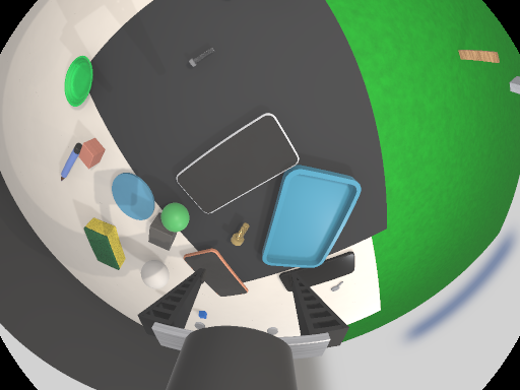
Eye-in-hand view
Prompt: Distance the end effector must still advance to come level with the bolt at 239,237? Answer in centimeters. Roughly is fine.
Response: 13 centimeters

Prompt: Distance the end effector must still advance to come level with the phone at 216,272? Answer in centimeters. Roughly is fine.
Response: 17 centimeters

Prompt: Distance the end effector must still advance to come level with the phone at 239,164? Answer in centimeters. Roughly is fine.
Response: 9 centimeters

